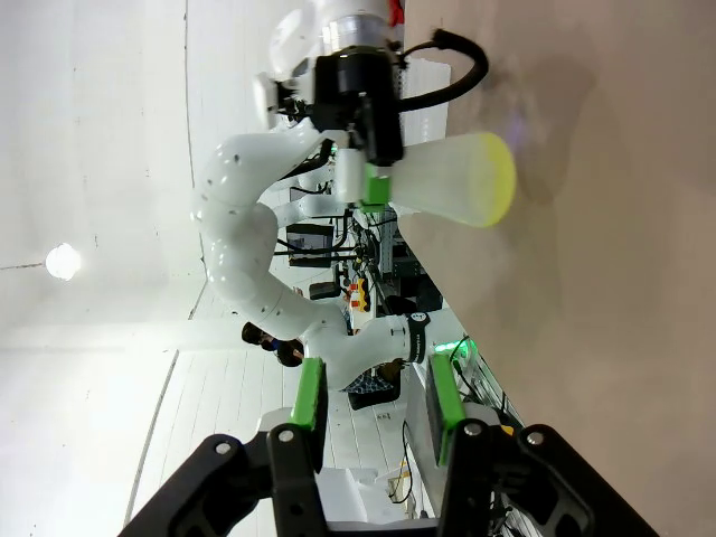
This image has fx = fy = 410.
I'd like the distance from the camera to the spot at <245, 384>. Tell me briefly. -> The camera sees the spot at <245, 384> at a depth of 127 inches.
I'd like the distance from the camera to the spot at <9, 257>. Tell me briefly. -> The camera sees the spot at <9, 257> at a depth of 143 inches.
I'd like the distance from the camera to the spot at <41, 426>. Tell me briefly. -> The camera sees the spot at <41, 426> at a depth of 97 inches.
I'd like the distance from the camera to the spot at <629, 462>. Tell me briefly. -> The camera sees the spot at <629, 462> at a depth of 11 inches.
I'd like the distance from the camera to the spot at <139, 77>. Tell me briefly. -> The camera sees the spot at <139, 77> at a depth of 125 inches.
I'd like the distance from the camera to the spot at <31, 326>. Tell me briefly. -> The camera sees the spot at <31, 326> at a depth of 140 inches.
